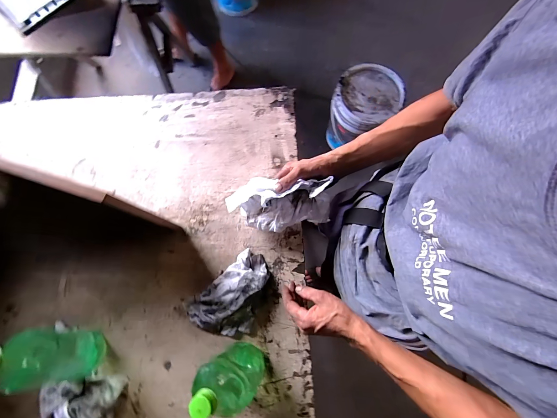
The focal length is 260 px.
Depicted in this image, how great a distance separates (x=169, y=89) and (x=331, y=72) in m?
1.040

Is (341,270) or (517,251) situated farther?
(341,270)

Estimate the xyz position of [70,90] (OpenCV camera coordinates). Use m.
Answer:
(-1.335, -0.762, 1.663)

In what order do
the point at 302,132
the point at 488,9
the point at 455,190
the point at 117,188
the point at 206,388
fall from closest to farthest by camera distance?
the point at 455,190 < the point at 206,388 < the point at 117,188 < the point at 302,132 < the point at 488,9

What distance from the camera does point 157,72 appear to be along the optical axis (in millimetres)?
1324

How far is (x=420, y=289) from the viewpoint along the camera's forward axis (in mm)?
278

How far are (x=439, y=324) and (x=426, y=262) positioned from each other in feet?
0.200

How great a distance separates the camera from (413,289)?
290mm

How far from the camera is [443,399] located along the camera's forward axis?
335mm

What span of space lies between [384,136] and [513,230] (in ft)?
0.950

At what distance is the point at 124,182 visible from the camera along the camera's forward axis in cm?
60.5

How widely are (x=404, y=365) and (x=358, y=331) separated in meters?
0.072

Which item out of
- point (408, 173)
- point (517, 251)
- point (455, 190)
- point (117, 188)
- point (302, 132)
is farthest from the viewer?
point (302, 132)

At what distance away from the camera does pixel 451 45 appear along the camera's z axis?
76.84 inches

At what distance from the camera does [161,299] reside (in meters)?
0.543

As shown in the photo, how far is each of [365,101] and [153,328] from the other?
1.171 meters

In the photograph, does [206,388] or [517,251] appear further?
[206,388]

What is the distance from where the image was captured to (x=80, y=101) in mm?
651

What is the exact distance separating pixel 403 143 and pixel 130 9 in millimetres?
1275

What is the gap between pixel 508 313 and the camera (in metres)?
0.185

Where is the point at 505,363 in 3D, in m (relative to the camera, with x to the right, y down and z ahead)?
(0.176, 0.120, 0.201)

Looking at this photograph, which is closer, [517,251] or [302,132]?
[517,251]

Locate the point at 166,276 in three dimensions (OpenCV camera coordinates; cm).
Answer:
(-24.0, 14.4, 55.2)
